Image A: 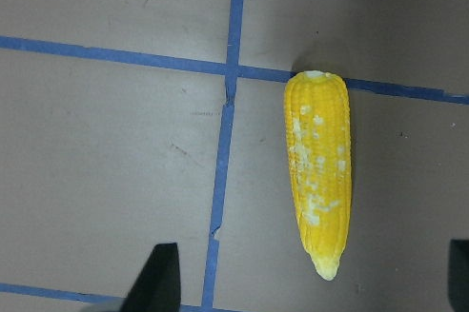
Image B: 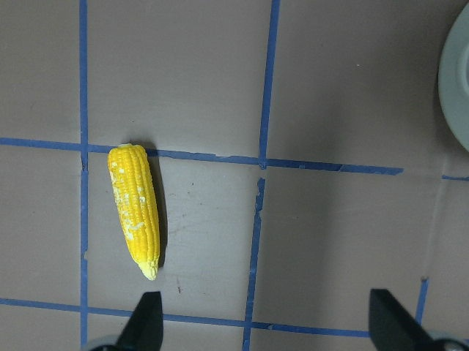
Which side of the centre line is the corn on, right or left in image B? left
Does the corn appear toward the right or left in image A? right
